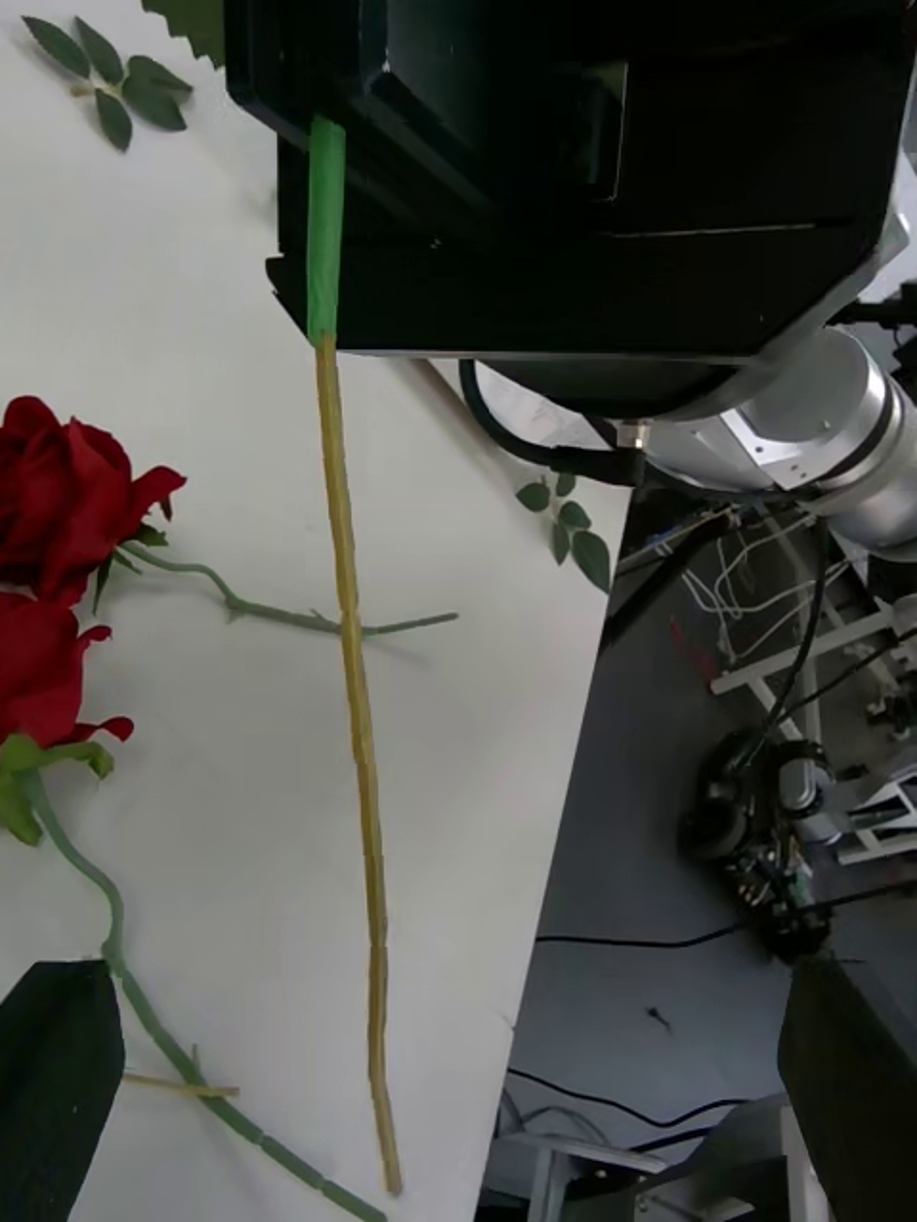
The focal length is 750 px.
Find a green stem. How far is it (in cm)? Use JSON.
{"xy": [157, 1033], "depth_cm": 29.9}
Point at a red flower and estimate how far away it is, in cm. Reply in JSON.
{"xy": [62, 506], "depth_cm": 30.5}
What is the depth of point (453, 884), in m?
0.455
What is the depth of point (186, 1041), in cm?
30.8
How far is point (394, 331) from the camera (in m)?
0.148
